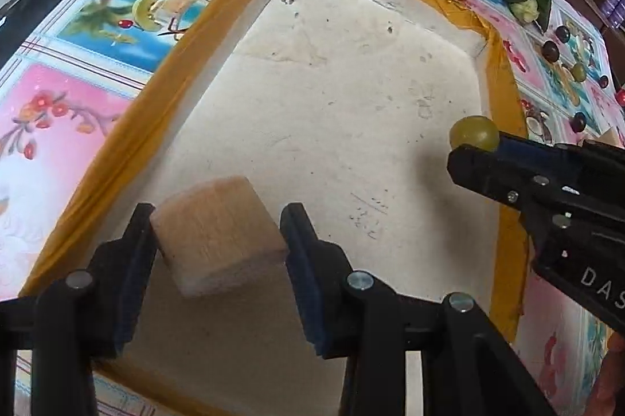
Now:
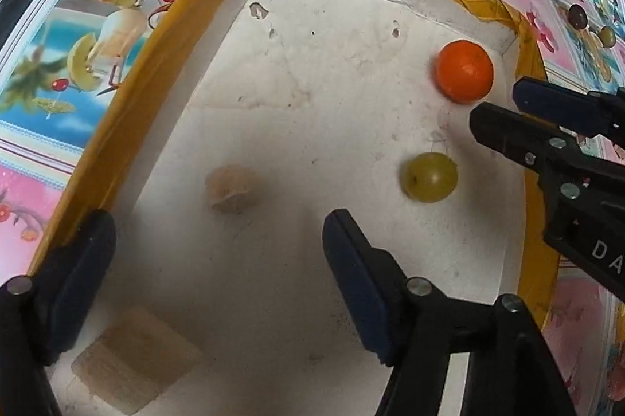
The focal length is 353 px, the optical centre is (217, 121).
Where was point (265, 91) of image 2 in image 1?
[293, 51]
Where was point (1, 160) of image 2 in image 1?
[64, 70]
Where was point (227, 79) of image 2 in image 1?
[265, 38]
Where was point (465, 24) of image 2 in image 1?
[445, 30]
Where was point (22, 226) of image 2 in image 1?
[79, 121]
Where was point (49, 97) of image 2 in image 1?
[114, 31]
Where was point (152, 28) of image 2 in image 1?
out of view
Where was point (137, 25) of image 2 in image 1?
out of view
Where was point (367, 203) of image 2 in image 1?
[371, 137]
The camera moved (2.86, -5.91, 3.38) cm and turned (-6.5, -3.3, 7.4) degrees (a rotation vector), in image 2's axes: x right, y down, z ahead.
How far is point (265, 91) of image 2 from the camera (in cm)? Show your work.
Same point in image 1: (293, 51)
Lens distortion: small
With the camera's turn undone = (293, 51) rotated by (6.5, 3.3, -7.4) degrees = (304, -4)
Shift in y = -4 - 91 = -95 px
Pixels from centre = -4 - 121 = -125 px
Depth = (focal length * move down - pixels from centre * move ahead) / shift = (353 * (-5.91) - (-125) * 3.38) / (-95) = (-2086.23 - (-422.5)) / (-95) = -1663.73 / (-95) = 17.5 cm
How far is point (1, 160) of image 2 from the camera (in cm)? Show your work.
Same point in image 1: (64, 70)
Lens distortion: too large to triangulate
Estimated depth: about 15.3 cm
